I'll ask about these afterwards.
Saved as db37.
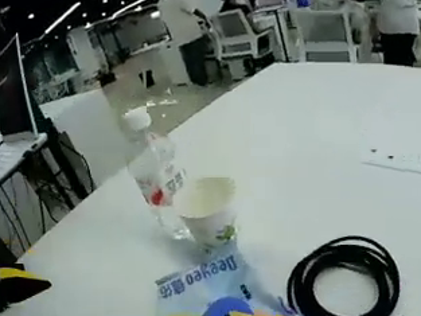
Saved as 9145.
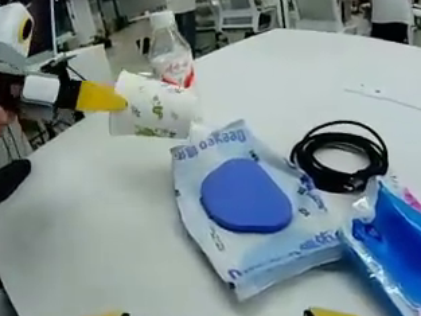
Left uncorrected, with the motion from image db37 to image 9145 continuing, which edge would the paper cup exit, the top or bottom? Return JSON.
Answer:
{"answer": "top"}
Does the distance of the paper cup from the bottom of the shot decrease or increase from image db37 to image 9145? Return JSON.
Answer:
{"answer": "increase"}
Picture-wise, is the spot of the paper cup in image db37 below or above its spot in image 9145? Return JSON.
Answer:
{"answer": "below"}
